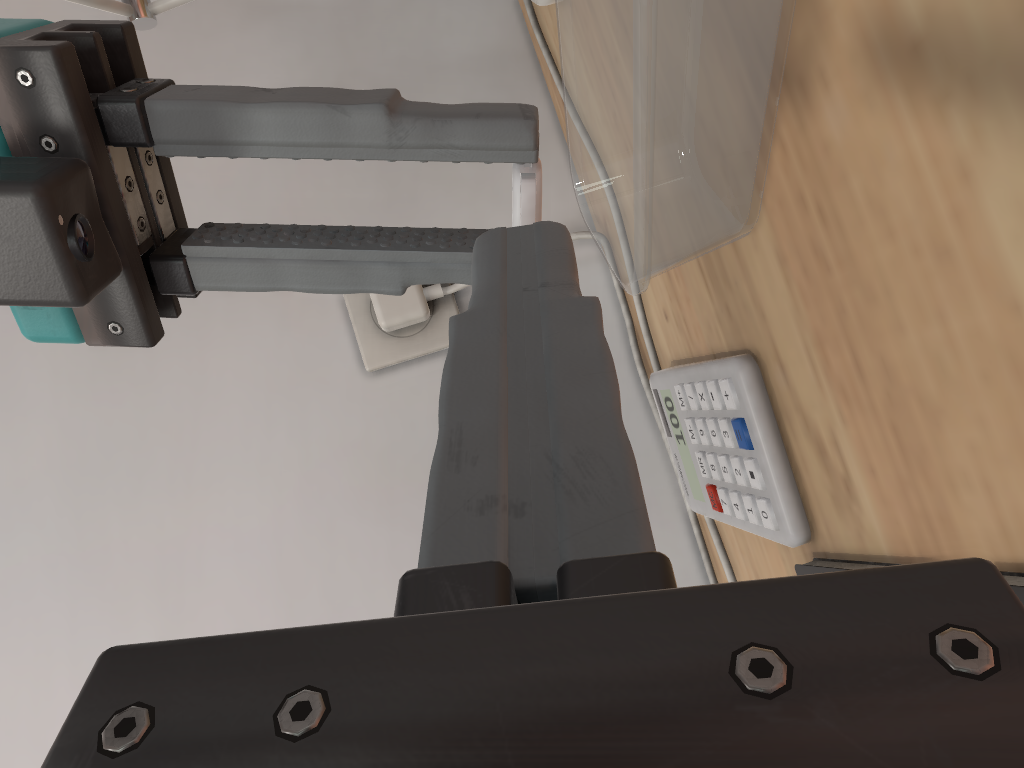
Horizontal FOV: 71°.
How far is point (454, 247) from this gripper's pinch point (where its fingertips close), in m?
0.041

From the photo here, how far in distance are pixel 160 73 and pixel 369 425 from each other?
34.1 cm

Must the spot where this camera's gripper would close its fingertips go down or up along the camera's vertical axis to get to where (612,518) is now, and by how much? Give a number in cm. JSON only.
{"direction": "down", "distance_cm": 4.5}

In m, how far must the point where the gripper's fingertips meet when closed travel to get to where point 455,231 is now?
0.051

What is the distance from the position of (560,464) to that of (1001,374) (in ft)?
0.557

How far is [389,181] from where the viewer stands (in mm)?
591

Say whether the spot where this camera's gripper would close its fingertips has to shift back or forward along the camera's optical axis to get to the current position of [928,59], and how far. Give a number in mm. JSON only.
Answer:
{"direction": "forward", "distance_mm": 26}

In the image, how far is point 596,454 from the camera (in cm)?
9.4

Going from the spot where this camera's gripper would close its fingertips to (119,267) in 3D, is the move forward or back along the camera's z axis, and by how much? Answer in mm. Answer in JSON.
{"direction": "forward", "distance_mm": 25}

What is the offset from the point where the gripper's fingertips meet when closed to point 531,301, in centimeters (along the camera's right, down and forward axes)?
(0.1, 1.4, -3.5)

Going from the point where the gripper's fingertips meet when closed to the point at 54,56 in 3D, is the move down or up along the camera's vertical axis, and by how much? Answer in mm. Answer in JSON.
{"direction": "up", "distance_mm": 46}

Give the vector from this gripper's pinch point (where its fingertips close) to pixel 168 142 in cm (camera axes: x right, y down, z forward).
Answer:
(-9.1, -3.3, 1.8)

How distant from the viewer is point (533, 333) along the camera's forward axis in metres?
0.122

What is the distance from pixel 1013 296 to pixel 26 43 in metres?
0.250

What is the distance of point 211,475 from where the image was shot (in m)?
0.559

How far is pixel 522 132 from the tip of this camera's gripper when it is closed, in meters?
0.036

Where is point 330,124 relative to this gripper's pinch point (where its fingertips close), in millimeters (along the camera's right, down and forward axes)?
(-48, -36, 14)

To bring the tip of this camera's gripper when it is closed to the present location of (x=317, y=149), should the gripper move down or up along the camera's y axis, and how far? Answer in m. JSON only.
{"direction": "up", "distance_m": 0.031}

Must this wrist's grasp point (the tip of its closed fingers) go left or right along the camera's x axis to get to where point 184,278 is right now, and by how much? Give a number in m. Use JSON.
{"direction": "left", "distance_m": 0.097}

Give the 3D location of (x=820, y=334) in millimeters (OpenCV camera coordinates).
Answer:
(125, -20, 290)
